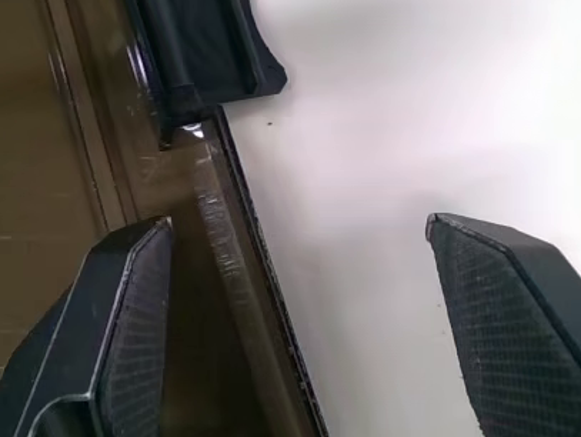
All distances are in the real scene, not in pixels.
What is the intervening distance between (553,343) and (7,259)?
8.5 cm

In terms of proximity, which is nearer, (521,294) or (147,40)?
(521,294)

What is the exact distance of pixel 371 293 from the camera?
0.113m

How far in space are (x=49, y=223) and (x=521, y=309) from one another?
78 mm

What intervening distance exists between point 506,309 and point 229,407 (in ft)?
0.153

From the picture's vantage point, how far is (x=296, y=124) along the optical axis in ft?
0.395

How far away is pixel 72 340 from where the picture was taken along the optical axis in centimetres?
6.3

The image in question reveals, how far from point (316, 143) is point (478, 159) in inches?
1.40

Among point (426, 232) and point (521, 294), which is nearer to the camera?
point (521, 294)

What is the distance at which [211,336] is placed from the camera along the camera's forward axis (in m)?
0.098

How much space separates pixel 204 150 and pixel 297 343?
0.040 meters

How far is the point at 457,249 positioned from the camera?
96 mm

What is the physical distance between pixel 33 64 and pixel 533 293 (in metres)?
0.094

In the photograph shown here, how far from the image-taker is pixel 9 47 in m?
0.105

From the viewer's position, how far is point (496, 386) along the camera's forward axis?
81mm

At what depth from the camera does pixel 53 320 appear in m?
0.065

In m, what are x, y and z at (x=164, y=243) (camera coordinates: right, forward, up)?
(-0.021, 0.094, -0.004)

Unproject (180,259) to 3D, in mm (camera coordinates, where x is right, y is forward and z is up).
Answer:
(-20, 102, -7)

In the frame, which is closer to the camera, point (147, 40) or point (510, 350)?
point (510, 350)

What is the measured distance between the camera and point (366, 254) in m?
0.115

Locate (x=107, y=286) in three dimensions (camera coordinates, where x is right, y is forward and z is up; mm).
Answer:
(-23, 70, -9)
